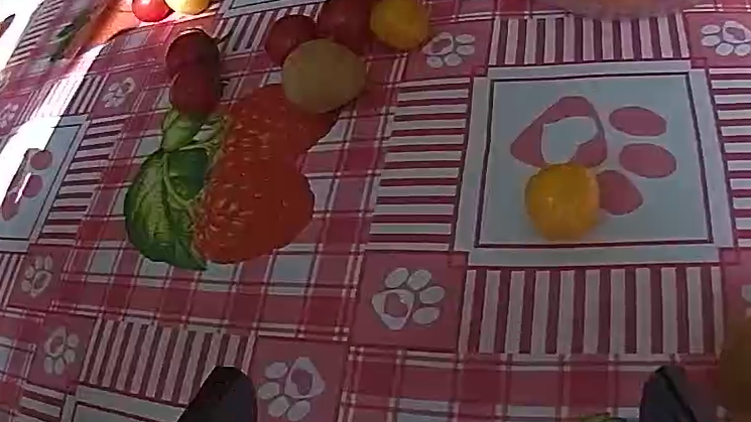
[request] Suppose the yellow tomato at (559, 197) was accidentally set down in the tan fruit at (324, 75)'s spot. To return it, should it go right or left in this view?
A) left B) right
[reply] B) right
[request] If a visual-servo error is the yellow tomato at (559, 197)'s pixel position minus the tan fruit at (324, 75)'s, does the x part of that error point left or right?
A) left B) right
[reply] B) right
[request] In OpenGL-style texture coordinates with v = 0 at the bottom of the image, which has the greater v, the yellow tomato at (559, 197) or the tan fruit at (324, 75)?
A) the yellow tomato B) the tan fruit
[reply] B) the tan fruit
